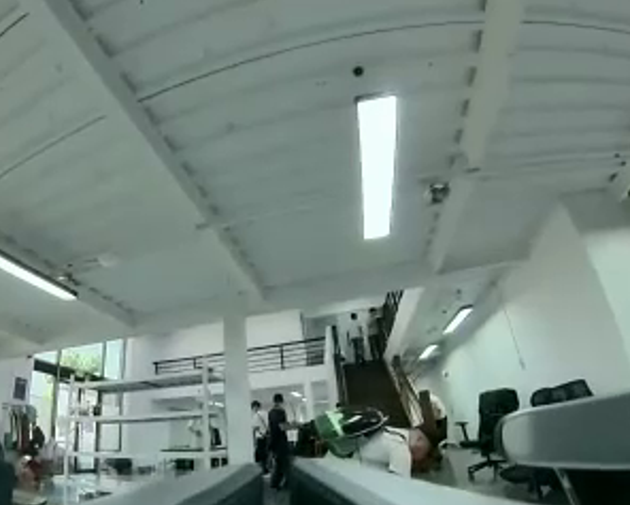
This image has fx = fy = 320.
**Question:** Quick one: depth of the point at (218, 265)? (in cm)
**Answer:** The depth is 328.1 cm.

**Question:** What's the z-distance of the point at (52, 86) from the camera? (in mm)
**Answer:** The depth is 1389 mm.

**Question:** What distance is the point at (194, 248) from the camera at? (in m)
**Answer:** 2.958 m, roughly.

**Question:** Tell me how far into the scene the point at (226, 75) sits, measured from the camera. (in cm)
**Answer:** 168.0 cm, roughly.

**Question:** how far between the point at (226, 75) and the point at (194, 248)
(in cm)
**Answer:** 172.7 cm or so.

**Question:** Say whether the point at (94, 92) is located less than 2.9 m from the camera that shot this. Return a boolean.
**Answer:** True

